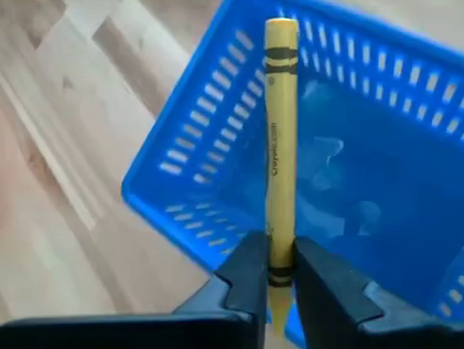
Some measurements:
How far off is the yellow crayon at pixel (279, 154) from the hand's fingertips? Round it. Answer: 3 cm
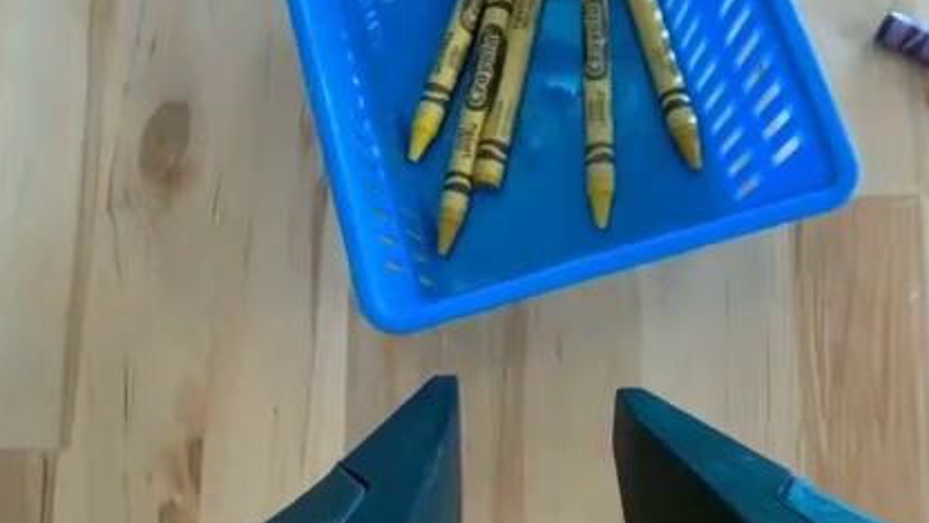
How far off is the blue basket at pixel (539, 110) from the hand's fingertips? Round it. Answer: 14 cm
